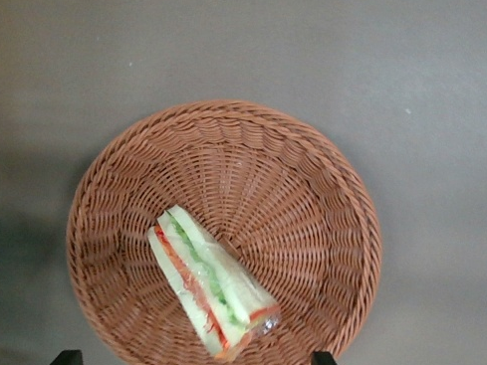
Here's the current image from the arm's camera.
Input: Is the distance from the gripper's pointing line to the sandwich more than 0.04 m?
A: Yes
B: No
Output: B
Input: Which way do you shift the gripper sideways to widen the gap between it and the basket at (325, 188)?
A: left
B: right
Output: A
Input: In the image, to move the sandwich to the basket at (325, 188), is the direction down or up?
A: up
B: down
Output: A
